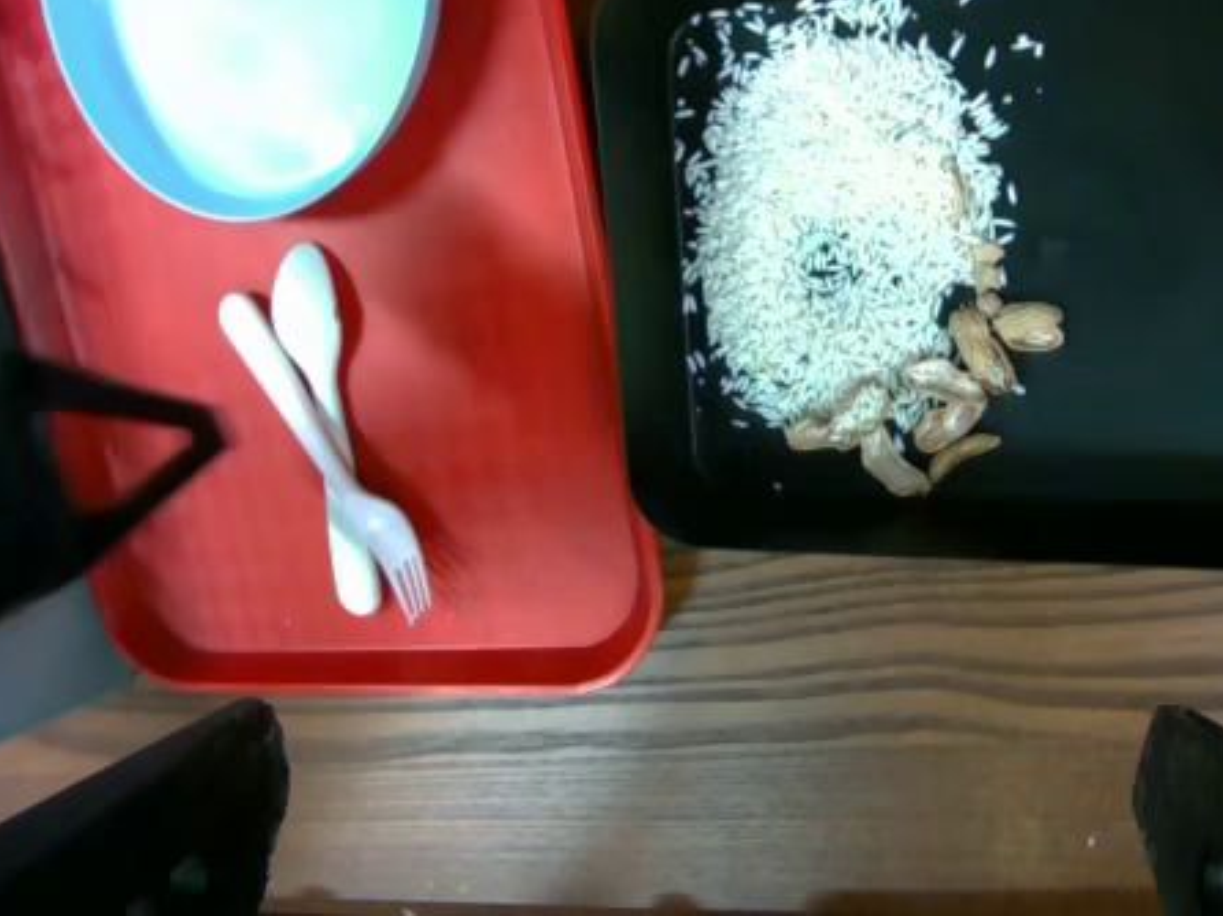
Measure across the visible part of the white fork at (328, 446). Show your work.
True size ≈ 15.5 cm
Endpoints: (230, 294), (429, 603)
Size in the image = √((429 − 230)² + (603 − 294)²) = 368 px
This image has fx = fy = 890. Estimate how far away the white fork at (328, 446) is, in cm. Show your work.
Distance = focal length × true size ÷ size in the image = 890 × 15.5 ÷ 368 = 37.5 cm
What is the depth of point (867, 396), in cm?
29.7
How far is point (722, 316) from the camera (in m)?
0.313
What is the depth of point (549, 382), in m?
0.342
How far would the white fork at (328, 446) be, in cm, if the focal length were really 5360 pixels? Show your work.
Distance = focal length × true size ÷ size in the image = 5360 × 15.5 ÷ 368 = 225.8 cm
